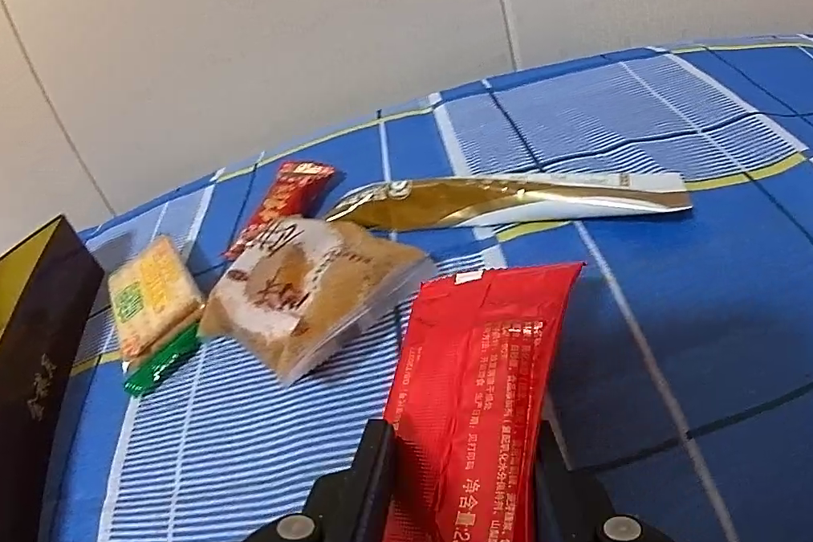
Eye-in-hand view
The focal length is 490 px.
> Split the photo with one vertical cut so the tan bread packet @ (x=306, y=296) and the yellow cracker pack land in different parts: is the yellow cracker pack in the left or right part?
left
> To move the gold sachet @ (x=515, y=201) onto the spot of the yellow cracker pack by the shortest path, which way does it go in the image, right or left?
left
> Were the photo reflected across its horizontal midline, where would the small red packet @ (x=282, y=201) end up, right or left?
left
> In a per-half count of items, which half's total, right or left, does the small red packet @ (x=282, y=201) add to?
left
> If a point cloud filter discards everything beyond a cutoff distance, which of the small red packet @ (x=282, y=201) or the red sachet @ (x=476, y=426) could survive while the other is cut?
the red sachet
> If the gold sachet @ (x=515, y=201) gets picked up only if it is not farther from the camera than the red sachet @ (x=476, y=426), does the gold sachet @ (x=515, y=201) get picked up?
no
